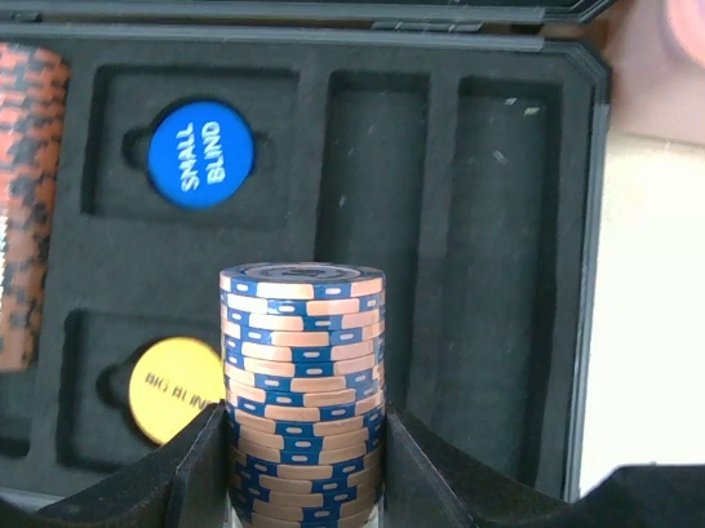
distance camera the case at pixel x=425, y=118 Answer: 23.0 cm.
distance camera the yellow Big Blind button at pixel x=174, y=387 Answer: 24.8 cm.
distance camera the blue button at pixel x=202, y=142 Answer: 25.1 cm.
